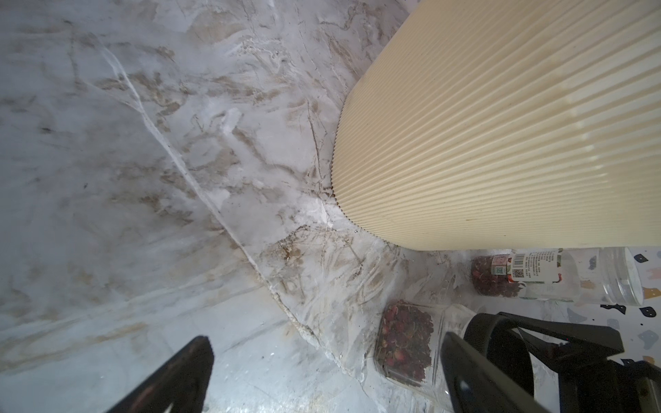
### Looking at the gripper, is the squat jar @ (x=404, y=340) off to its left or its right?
right

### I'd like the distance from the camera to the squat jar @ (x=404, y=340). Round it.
around 0.24 m

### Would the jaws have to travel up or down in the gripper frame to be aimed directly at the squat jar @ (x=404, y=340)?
down

